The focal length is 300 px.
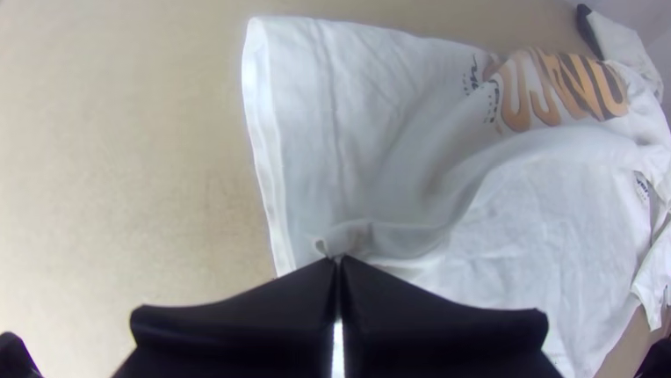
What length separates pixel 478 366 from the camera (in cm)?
3.8

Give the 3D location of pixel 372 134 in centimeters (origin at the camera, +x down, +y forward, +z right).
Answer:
(-2.9, 15.8, 2.0)

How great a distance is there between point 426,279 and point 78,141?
0.210 meters

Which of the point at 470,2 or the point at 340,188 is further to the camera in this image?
the point at 470,2

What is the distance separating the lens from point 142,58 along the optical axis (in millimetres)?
148

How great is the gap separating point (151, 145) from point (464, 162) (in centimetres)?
18.0

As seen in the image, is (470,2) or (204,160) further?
(470,2)

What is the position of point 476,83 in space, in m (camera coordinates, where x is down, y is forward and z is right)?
(-0.077, 0.195, 0.103)

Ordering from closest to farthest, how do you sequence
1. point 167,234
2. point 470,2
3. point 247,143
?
1. point 167,234
2. point 247,143
3. point 470,2

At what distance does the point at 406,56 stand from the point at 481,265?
0.142 metres

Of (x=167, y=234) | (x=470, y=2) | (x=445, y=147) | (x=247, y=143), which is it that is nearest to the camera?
(x=167, y=234)

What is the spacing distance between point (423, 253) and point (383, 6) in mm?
196

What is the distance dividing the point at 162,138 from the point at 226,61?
6.1 centimetres

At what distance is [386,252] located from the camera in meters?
0.154

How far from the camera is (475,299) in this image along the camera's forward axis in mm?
152

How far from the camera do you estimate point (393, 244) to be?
15.5 centimetres

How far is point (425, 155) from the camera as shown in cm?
16.7

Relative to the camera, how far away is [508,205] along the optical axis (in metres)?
0.180

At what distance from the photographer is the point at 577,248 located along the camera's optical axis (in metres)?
0.191

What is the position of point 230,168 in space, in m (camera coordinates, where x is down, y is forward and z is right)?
(-0.010, 0.143, -0.052)

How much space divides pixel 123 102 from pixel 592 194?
38.1 cm

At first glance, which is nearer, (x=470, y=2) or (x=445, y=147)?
(x=445, y=147)

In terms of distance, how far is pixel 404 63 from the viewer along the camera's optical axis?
0.182 m
